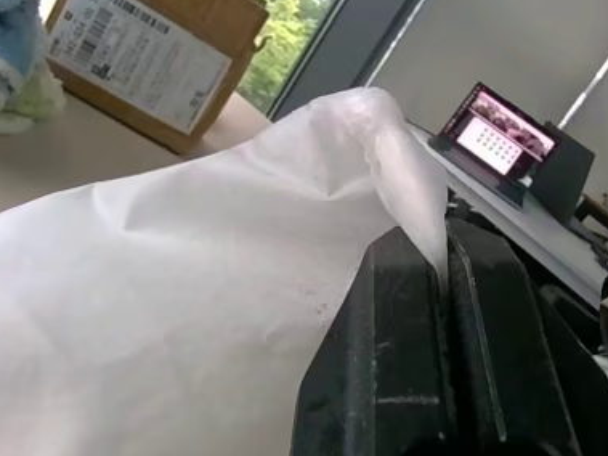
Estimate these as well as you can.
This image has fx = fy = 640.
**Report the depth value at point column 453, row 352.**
roughly 6.6 centimetres

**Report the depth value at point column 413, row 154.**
roughly 9.1 centimetres

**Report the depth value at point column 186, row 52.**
roughly 47.2 centimetres

